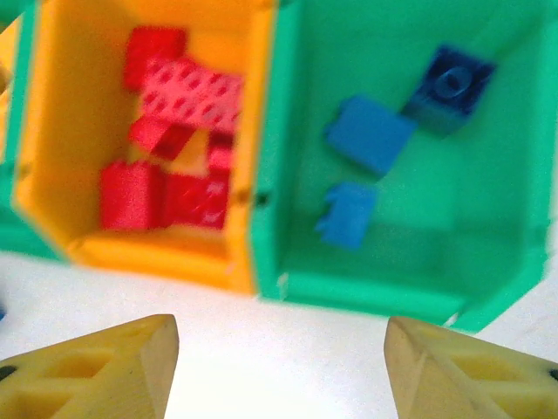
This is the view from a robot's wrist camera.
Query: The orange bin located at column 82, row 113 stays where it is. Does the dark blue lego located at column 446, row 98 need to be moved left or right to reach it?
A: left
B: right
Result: A
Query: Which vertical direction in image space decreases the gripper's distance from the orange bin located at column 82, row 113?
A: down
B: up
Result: B
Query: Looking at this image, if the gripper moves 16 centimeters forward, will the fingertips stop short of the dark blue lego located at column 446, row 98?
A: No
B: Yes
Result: A
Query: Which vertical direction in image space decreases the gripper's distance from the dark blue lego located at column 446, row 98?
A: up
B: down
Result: A
